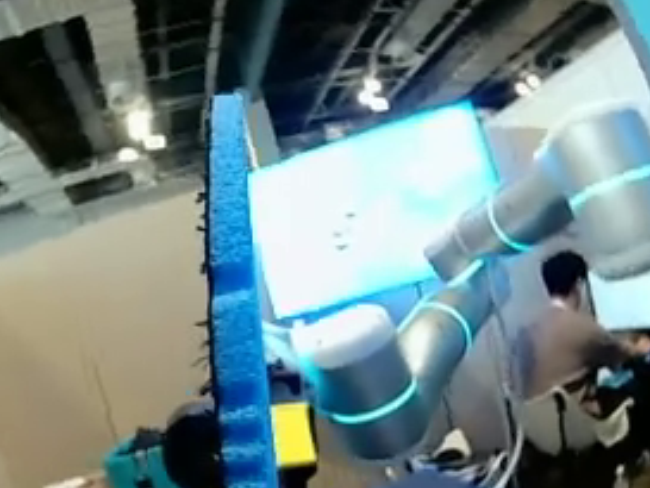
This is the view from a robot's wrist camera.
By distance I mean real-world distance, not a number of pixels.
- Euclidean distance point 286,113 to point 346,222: 5.54 m
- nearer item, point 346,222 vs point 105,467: Point 105,467
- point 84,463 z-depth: 2.14 m
